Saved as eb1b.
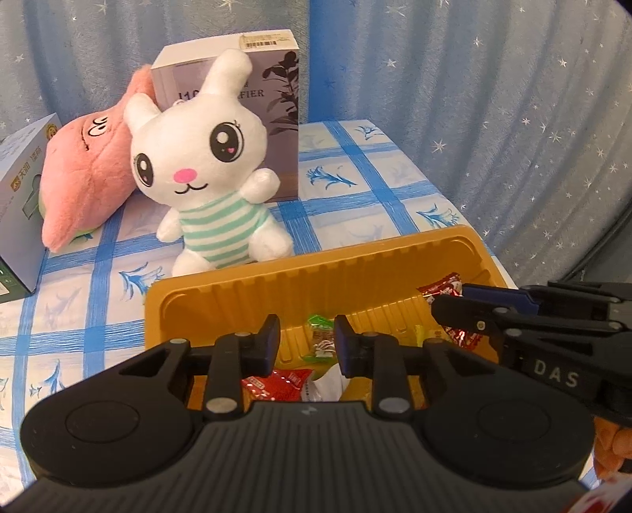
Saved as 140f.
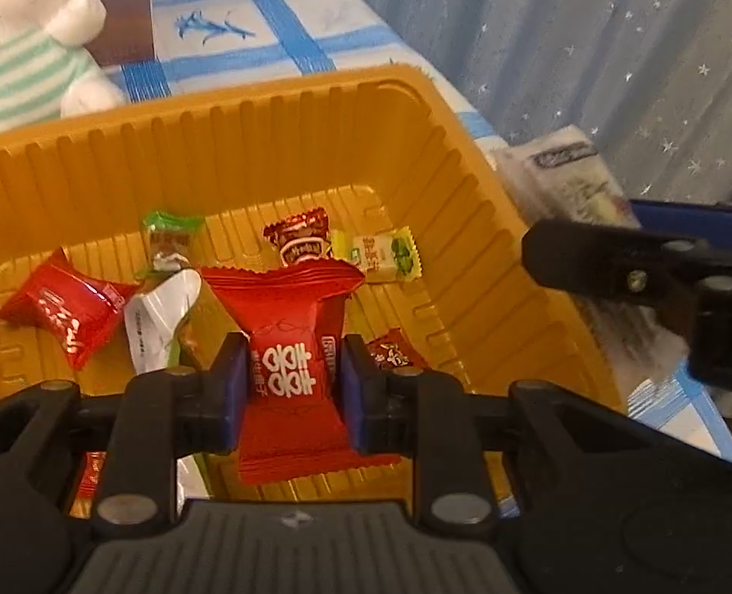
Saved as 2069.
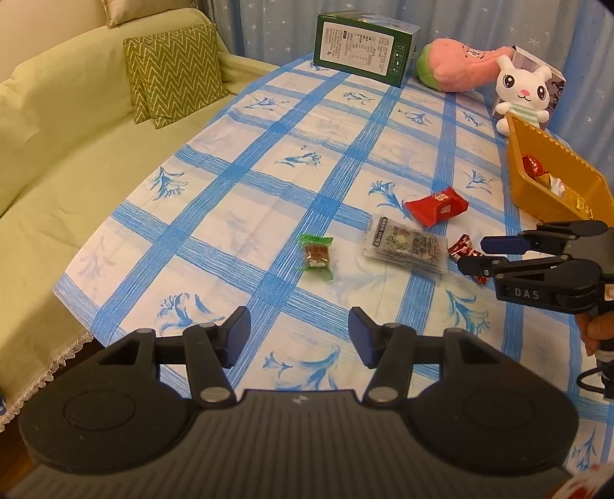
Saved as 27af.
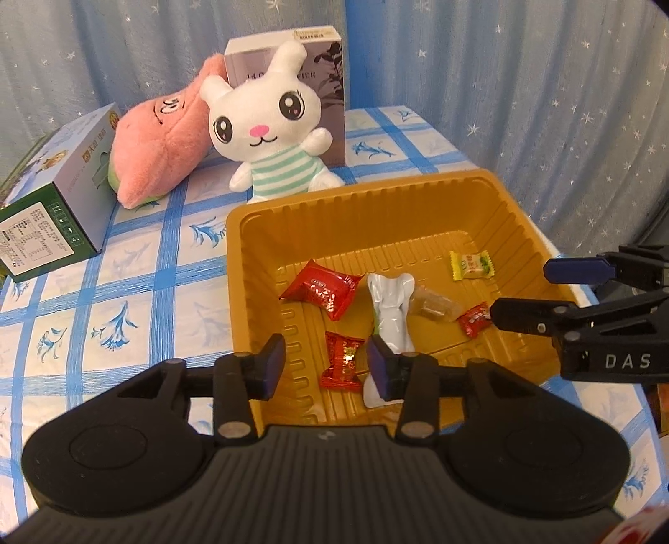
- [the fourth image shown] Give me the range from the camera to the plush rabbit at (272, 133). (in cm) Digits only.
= 28.4
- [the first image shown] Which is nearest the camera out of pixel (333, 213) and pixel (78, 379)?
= pixel (78, 379)
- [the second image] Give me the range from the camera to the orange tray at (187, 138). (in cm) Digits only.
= 25.5
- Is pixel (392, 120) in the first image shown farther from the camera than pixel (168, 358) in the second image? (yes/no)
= Yes
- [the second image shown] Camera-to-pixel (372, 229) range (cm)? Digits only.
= 31.3
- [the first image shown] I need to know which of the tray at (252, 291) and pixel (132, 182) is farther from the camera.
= pixel (132, 182)
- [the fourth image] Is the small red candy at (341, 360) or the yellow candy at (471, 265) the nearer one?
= small red candy
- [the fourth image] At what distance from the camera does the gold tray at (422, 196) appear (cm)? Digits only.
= 29.2
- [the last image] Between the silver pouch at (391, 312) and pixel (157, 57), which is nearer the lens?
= silver pouch at (391, 312)
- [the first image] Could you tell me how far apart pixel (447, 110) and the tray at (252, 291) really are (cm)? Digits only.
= 51.1
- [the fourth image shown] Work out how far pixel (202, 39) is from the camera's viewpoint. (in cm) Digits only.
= 45.4
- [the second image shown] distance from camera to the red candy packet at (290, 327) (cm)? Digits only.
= 14.3
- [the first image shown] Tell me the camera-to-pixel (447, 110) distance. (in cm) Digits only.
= 48.1
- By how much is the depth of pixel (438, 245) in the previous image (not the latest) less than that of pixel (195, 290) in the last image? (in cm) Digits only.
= 4.7
